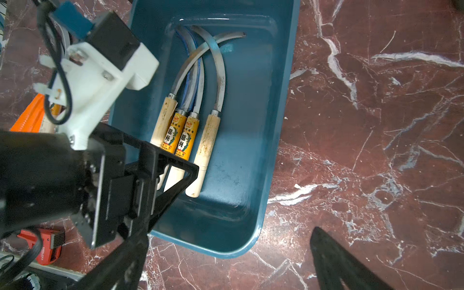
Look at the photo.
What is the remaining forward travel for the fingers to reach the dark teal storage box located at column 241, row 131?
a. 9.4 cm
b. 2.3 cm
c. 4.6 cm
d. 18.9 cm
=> d
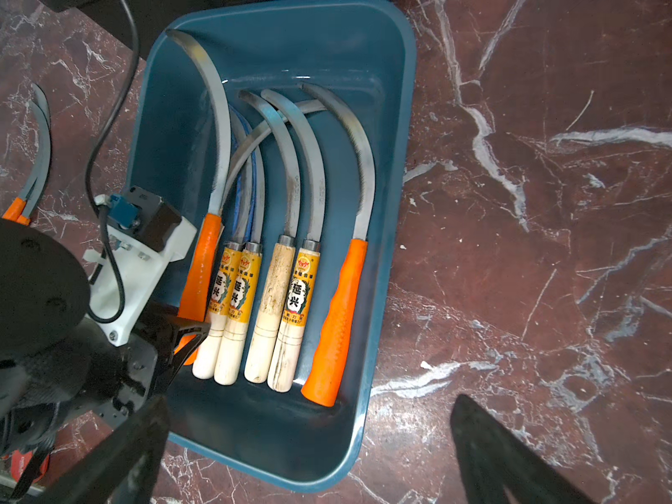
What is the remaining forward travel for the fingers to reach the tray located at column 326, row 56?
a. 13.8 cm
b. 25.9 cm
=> b
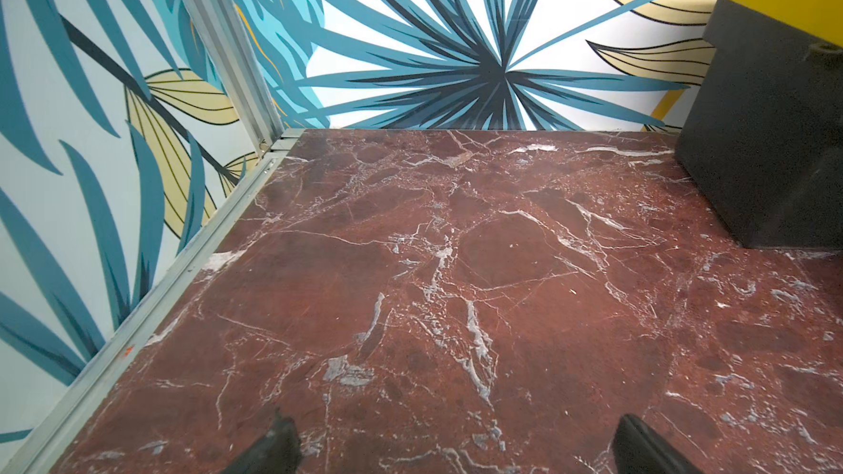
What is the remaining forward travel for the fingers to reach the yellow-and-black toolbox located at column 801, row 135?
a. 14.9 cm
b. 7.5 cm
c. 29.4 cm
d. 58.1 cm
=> a
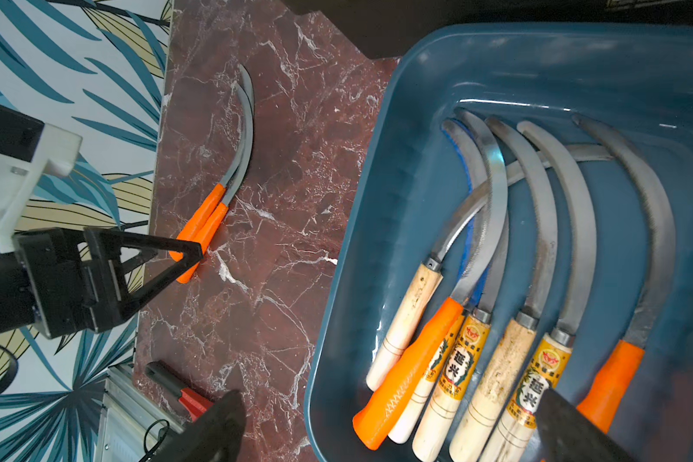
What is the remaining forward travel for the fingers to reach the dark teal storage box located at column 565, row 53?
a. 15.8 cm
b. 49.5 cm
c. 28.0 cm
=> a
